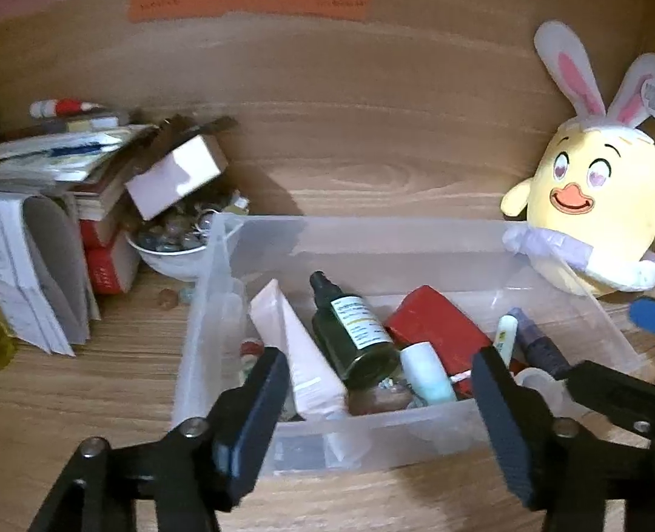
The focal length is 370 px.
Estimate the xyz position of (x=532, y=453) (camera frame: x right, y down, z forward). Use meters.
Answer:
(0.041, 0.040, 0.061)

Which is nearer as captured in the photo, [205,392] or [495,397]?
[495,397]

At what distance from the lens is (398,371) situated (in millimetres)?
250

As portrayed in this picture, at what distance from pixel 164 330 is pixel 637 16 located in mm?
588

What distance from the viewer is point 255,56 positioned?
0.28 m

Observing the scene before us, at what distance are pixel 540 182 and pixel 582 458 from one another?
33.7cm

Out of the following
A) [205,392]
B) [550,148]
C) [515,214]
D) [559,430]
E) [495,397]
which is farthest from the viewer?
[515,214]

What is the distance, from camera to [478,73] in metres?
0.30

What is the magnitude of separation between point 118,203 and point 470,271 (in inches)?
11.83

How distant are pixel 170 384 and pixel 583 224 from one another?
35.3cm

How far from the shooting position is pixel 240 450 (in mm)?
71

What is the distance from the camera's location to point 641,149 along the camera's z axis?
0.23m

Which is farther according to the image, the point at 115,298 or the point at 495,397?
the point at 115,298

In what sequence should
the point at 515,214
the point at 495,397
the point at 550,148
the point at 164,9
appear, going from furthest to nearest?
1. the point at 515,214
2. the point at 550,148
3. the point at 164,9
4. the point at 495,397

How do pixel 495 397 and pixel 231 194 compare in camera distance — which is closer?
pixel 495 397

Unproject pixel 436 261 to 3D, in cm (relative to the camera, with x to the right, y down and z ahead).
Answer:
(9.0, -0.3, 30.0)

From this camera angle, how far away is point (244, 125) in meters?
0.32

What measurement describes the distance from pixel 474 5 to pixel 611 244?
0.817 ft

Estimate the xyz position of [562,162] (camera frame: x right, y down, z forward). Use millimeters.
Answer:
(219, -99, 291)

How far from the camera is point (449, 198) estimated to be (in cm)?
38.8

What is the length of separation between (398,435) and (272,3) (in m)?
0.32

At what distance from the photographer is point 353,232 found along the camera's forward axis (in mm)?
270

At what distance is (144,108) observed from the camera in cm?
28.7
